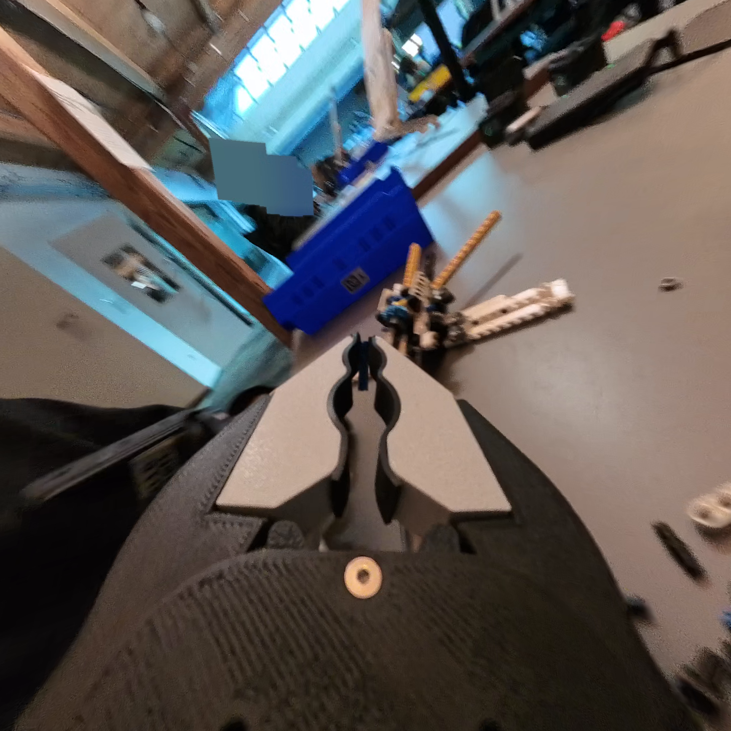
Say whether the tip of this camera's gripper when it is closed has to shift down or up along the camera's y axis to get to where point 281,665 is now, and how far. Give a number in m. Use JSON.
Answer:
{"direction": "down", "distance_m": 0.055}

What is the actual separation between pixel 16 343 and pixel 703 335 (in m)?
4.483

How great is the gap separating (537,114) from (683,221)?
0.409 m

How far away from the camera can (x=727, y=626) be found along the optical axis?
0.312 feet

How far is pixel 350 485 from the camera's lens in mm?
243

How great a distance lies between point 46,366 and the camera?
3038 millimetres

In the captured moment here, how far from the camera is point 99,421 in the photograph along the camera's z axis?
33.4cm

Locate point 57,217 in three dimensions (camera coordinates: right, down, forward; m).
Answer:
(-3.676, -1.771, 3.663)

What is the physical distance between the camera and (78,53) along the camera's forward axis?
3245 mm

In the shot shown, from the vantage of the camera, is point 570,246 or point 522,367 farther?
point 570,246

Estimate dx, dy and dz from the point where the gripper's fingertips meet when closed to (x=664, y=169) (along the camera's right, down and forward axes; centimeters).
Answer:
(23.6, -14.0, 9.0)

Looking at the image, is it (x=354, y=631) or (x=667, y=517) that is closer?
(x=354, y=631)

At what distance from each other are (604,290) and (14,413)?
20.42 inches

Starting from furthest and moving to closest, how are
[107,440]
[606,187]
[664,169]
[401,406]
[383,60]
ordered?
[383,60] > [107,440] > [606,187] > [664,169] > [401,406]

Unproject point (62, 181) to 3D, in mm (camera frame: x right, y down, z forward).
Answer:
(-3766, -2289, 3813)

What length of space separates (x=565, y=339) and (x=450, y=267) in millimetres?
132

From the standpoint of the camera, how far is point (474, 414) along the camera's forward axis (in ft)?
0.292

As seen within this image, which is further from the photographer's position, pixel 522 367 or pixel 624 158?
pixel 624 158

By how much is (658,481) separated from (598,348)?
8.1cm

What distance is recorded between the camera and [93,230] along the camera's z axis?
3898 mm

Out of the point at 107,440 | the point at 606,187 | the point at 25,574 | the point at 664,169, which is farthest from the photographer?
the point at 107,440

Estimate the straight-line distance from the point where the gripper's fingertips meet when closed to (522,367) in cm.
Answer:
12.2

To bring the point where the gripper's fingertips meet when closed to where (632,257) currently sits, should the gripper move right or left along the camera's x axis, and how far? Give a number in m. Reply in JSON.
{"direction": "right", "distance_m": 0.181}

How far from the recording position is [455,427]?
84mm

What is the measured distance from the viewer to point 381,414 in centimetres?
11.3

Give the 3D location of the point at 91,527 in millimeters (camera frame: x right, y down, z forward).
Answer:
(-162, 96, 181)

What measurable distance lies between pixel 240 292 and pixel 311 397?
6.347ft
